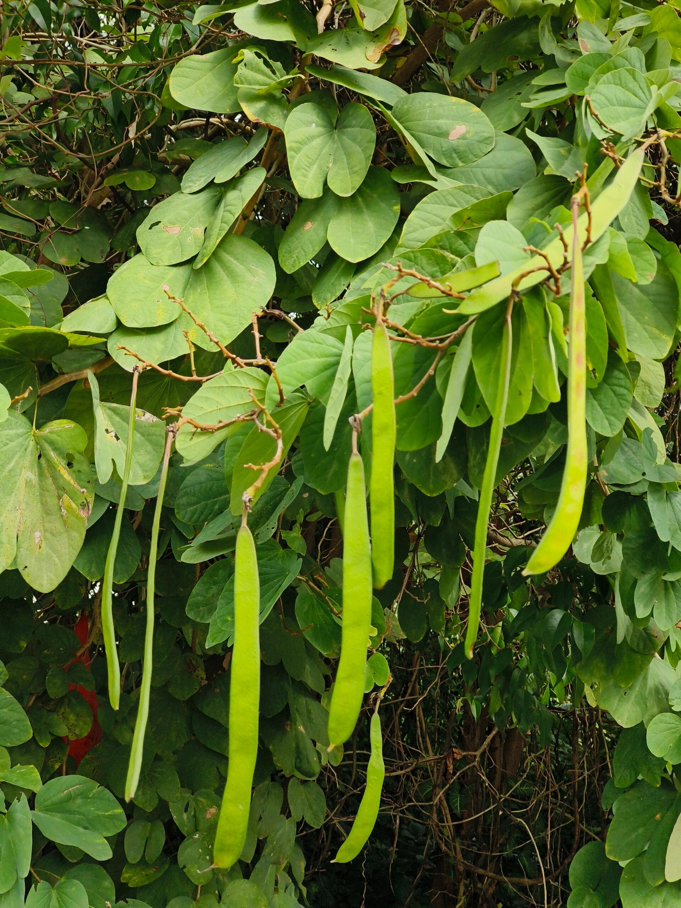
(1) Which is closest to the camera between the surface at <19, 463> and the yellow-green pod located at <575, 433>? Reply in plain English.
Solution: Between the surface at <19, 463> and the yellow-green pod located at <575, 433>, the one closer to the camera is the yellow-green pod located at <575, 433>.
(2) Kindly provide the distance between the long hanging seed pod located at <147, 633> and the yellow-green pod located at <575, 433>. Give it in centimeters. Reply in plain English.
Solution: The long hanging seed pod located at <147, 633> and the yellow-green pod located at <575, 433> are 30.2 centimeters apart.
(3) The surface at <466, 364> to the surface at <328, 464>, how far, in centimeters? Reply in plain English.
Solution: The distance of the surface at <466, 364> from the surface at <328, 464> is about 18.4 centimeters.
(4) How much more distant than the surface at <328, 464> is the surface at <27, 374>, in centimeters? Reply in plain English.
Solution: Taking the surface at <328, 464> as the reference, the surface at <27, 374> is farther away by 15.7 centimeters.
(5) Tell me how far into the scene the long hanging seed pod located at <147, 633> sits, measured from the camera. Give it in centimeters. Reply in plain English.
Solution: In camera coordinates, the long hanging seed pod located at <147, 633> has a depth of 74.6 centimeters.
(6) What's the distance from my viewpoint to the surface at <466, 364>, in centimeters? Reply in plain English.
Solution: The surface at <466, 364> lies at roughly 80.1 centimeters from the camera.
